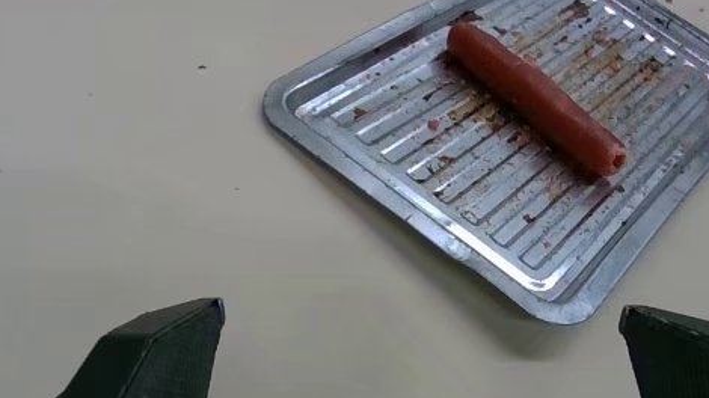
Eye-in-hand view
Determine the length of the sausage. I need it in cm. Digits only.

9.6

For the log: distance between the tray and the sausage, in cm? Digits only.

5.7

the sausage, width
I need it in cm. Digits only.

1.9

